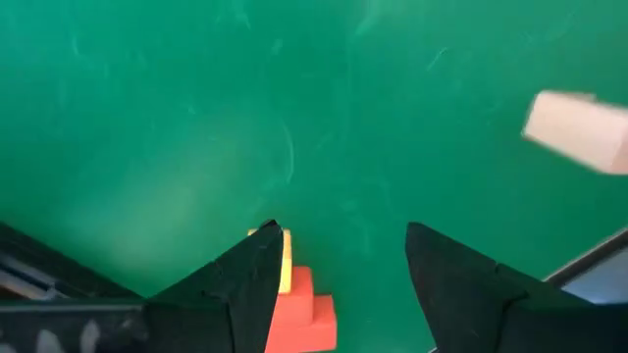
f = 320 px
Of the surface at [588, 218] and the red block at [299, 319], which one is farther from the camera?
the surface at [588, 218]
Estimate the camera's range to the surface at [400, 113].
approx. 24.3cm
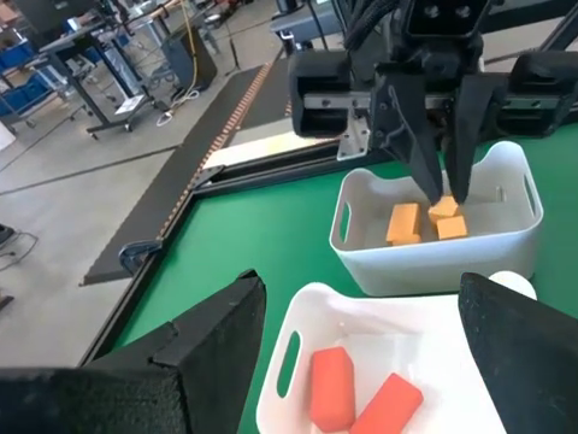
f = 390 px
Of the orange blocks at [452, 227] and the surface at [412, 127], which one is farther from the camera?
the orange blocks at [452, 227]
Estimate the camera's range to the surface at [544, 93].
approx. 24.7cm
